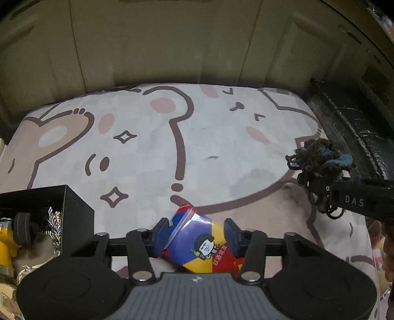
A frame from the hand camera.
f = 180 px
how far the spot at pixel [149, 210] from the spot at pixel [134, 87]
1: 25.9 centimeters
2: 41.9 centimeters
3: 16.0 centimeters
Answer: 1
Relative to the camera, is the spot at pixel [149, 210] nearer than the spot at pixel [276, 173]?
1: No
2: Yes
Answer: 2
what depth is the spot at pixel [147, 166] at
1: 44.4 centimeters
2: 81.4 centimeters
3: 149.1 centimeters
4: 24.3 centimeters
Answer: 4
